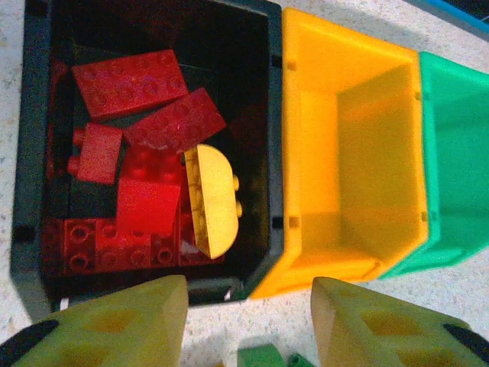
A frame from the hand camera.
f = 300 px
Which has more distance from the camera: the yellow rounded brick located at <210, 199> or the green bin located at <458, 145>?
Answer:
The green bin
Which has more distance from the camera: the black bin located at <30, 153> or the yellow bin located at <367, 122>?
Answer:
The yellow bin
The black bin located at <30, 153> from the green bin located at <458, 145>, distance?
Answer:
Roughly 35.2 cm
